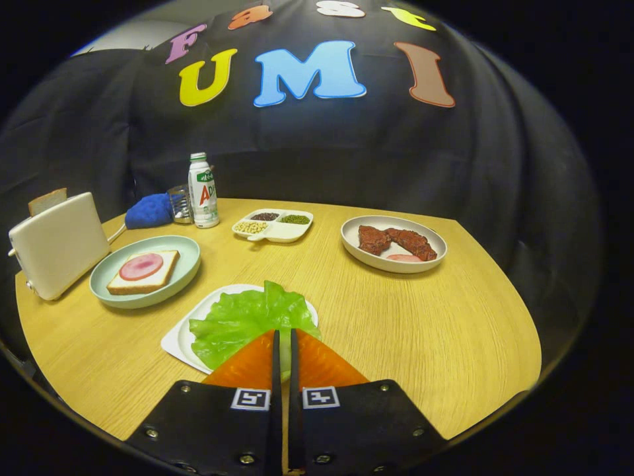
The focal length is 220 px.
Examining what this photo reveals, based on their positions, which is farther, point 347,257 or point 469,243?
point 469,243

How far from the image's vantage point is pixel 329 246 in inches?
16.66

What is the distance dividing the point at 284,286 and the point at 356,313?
0.110 m

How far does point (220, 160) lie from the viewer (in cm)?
68.3

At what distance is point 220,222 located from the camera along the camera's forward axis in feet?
1.779

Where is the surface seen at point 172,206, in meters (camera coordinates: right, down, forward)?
(-0.396, -0.106, 0.497)

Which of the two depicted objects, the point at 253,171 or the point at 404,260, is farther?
the point at 253,171

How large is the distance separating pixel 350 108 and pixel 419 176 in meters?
0.297

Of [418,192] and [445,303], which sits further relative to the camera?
[418,192]

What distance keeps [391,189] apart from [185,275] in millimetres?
576

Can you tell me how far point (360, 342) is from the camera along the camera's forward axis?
19.8 centimetres

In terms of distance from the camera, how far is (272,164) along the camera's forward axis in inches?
25.48

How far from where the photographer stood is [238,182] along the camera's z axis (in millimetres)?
706

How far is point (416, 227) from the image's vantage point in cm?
43.7

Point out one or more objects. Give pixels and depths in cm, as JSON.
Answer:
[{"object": "divided white dish", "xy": [288, 231], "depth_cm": 45.4}, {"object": "blue cloth", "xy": [149, 211], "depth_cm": 47.2}, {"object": "leafy greens", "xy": [249, 320], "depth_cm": 16.1}, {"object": "wooden table", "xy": [420, 331], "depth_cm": 21.1}, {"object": "white tray", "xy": [176, 340], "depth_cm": 15.8}, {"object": "round plate", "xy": [387, 266], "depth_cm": 32.0}]

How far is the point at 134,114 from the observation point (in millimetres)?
648

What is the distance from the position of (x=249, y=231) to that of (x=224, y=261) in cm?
11.8

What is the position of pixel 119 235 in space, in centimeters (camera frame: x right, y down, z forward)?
(-55.5, -1.8, 42.5)
